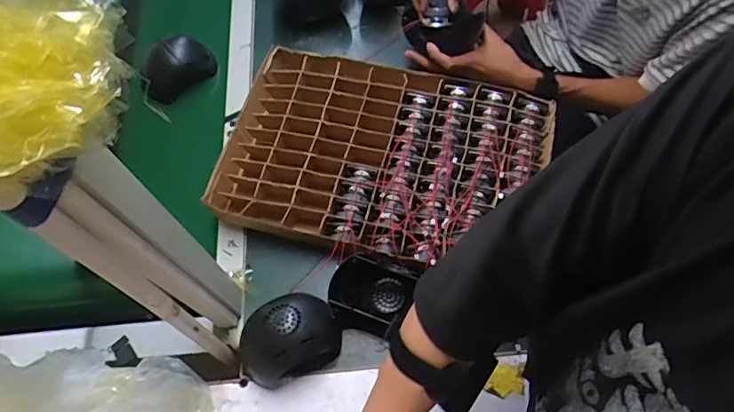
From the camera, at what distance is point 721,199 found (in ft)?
0.758

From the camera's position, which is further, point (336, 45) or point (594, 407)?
point (336, 45)

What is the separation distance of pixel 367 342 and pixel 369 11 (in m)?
0.619

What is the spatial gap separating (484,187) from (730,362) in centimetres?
47.8

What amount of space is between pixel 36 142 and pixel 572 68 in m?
0.950

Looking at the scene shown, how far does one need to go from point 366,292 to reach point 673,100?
46.5 cm

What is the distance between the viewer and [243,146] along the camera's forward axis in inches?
29.93

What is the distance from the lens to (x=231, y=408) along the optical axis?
2.061ft

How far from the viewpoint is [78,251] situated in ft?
1.208

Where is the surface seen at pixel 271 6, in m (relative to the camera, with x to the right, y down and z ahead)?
(-0.173, -0.362, 0.909)

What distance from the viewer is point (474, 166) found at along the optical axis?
0.724m

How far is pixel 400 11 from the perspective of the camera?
0.924 meters

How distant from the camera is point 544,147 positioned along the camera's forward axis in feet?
2.431

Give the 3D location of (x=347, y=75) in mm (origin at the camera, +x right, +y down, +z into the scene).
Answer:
(-32, -211, 805)

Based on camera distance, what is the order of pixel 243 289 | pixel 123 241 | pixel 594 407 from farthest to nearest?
1. pixel 243 289
2. pixel 123 241
3. pixel 594 407

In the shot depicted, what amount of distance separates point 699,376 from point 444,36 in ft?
2.169

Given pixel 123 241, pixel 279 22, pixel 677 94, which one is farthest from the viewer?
pixel 279 22

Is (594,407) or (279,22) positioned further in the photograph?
(279,22)

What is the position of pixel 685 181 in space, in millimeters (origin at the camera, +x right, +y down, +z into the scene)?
(159, -12, 250)

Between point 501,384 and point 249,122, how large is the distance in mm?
513

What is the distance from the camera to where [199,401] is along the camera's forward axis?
1.996 feet

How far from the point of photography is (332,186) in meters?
0.738

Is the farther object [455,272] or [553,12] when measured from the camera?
[553,12]
